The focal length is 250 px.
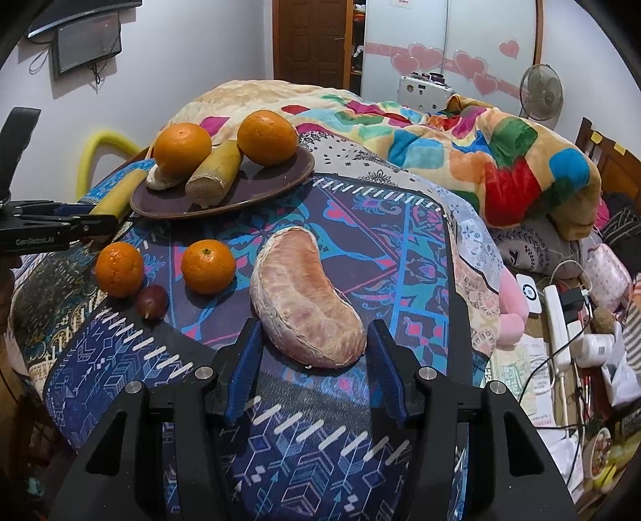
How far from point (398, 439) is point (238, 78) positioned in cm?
252.6

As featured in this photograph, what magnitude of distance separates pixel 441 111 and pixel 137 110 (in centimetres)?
159.0

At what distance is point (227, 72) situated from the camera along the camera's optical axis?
154.2cm

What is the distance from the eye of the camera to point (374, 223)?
0.621 ft

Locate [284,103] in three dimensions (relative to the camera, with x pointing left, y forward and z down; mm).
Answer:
(79, 579, -451)

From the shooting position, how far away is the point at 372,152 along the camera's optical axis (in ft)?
1.412

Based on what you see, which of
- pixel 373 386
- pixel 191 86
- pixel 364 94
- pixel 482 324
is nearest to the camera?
pixel 373 386

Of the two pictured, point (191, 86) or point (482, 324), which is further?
point (191, 86)

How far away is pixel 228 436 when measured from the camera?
84mm

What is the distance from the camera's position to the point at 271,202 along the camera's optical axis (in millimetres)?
209

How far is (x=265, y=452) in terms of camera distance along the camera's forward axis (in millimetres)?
81

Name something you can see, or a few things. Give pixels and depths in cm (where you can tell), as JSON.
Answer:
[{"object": "peeled pomelo segment", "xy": [307, 299], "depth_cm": 11.3}, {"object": "brown plate", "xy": [257, 191]}, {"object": "colourful blanket", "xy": [461, 148], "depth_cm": 45.0}]

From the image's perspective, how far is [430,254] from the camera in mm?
163

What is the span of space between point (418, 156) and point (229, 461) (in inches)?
20.49

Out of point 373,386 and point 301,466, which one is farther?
point 373,386

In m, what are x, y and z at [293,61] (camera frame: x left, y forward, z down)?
(0.209, 1.919, -2.124)

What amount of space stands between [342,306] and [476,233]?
1.222 feet

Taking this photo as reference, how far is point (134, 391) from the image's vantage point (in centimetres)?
5.7
